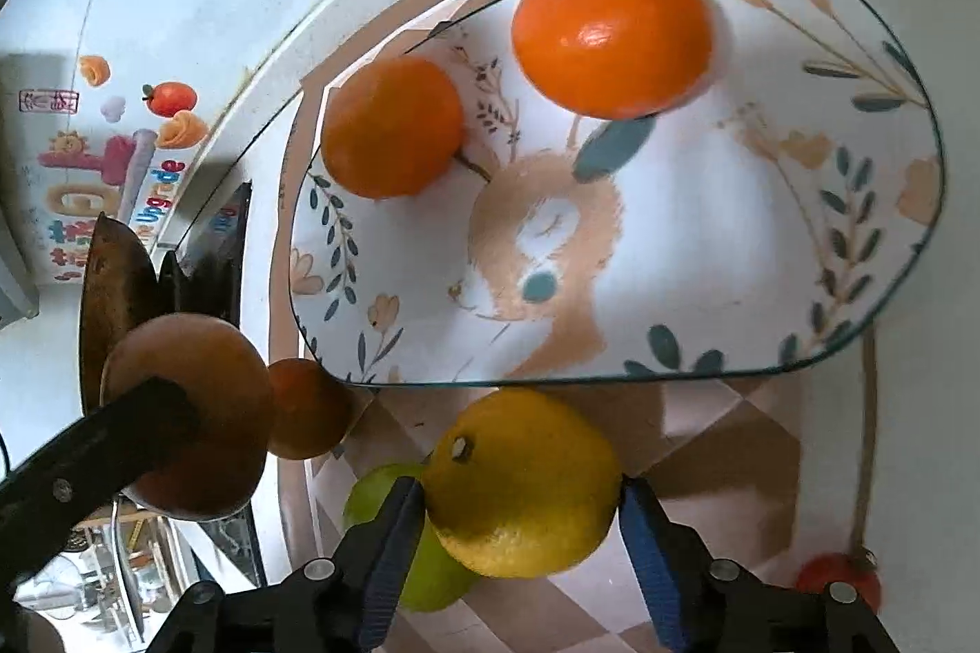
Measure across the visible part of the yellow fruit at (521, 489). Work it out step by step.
Actual size ≈ 5.0 cm
Edge pixels: (463, 564), (579, 415)
Apparent size = √((579 - 463)² + (564 - 415)²) = 189 px
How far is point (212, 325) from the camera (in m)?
0.09
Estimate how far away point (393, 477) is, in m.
0.14
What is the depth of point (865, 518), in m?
0.09
